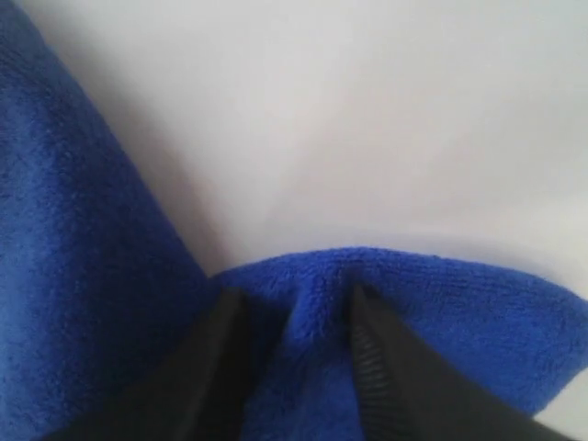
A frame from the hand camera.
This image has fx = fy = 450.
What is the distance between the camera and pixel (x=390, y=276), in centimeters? About 10.9 centimetres from the camera.
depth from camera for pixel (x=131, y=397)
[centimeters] Looks like 7.0 centimetres.
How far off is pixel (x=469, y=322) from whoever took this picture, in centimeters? Depth: 11.3 centimetres.
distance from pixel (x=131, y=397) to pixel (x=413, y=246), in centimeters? Somewhere around 7.9 centimetres.
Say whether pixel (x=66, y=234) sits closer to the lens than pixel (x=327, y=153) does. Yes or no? yes
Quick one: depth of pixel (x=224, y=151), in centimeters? Looks like 11.6 centimetres.
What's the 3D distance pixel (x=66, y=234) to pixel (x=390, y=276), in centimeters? Looks like 7.2 centimetres.
